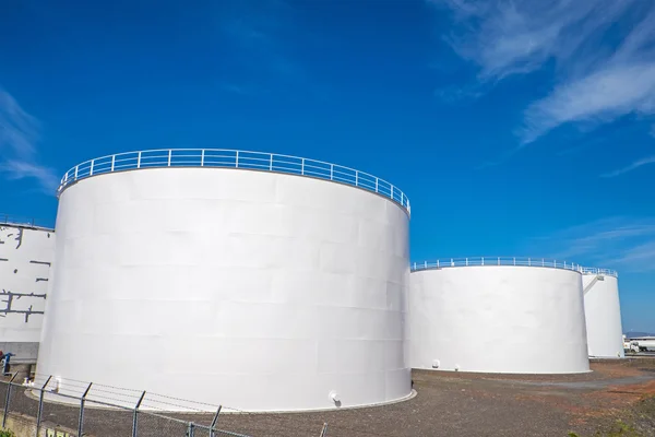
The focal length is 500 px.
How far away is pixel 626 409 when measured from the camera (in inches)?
670

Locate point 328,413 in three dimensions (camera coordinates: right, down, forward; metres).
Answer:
(0.02, 5.71, 14.70)

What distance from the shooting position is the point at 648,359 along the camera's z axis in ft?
142

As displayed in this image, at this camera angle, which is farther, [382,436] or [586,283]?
[586,283]

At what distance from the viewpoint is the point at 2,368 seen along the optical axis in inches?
757

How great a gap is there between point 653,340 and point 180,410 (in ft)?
210

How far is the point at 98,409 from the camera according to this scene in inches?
559

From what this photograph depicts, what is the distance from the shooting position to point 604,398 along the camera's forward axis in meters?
19.7

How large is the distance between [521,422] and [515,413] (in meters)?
1.47

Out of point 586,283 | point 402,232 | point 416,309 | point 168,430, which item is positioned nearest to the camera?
point 168,430

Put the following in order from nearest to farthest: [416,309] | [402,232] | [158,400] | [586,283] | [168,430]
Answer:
[168,430] < [158,400] < [402,232] < [416,309] < [586,283]

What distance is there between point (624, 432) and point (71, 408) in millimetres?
15099

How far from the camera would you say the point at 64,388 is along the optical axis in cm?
1550

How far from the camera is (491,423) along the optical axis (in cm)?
1432

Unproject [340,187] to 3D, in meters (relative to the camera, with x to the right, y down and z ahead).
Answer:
(0.42, -1.05, 16.86)

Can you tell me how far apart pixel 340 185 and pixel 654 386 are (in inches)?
742

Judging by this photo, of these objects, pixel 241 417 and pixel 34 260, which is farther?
pixel 34 260

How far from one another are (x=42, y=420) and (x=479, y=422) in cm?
1154

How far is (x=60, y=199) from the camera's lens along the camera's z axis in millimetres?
18531

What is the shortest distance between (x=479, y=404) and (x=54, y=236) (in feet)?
59.3

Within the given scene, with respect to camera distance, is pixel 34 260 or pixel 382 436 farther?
pixel 34 260

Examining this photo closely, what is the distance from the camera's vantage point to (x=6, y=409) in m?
12.7

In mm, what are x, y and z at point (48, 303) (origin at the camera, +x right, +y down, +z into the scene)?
(-9793, 2970, 17609)
